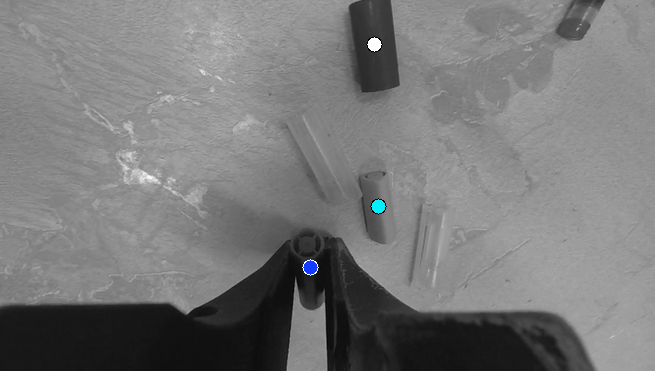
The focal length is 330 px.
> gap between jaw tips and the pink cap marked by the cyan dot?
3.3 centimeters
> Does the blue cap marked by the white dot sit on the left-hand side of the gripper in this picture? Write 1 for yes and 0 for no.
0
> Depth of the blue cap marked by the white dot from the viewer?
11.6 centimeters
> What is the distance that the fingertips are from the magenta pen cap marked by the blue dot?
2.7 centimeters
